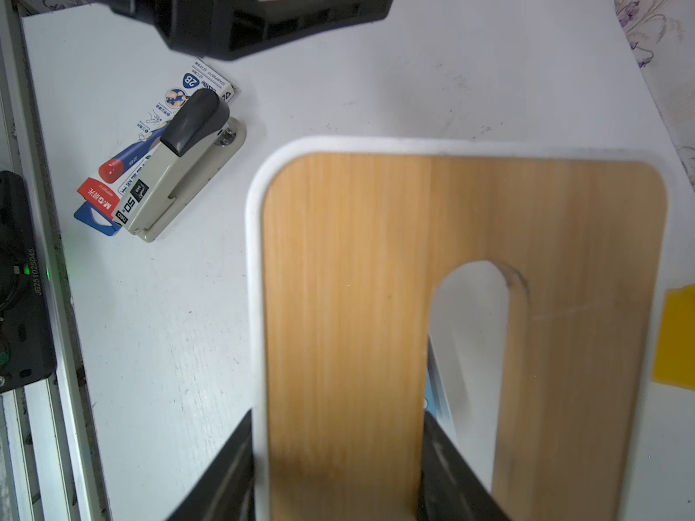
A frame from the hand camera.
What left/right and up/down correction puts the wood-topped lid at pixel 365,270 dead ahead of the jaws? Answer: Relative to where the gripper currently aims, the wood-topped lid at pixel 365,270 lies 0.3 inches right and 2.1 inches up.
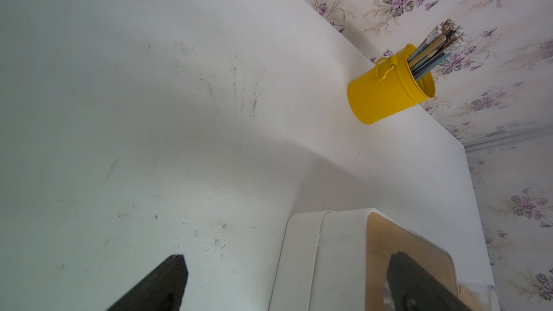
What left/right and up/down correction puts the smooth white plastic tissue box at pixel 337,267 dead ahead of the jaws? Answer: Relative to where the gripper currently aims, the smooth white plastic tissue box at pixel 337,267 lies 1.6 inches right and 3.2 inches down.
